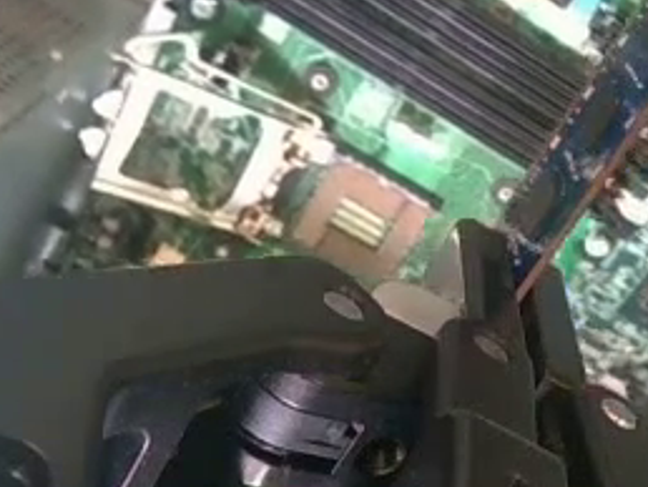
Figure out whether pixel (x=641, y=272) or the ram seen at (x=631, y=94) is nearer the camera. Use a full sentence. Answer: Measured from the camera, the closer of the ram seen at (x=631, y=94) and pixel (x=641, y=272) is the ram seen at (x=631, y=94).
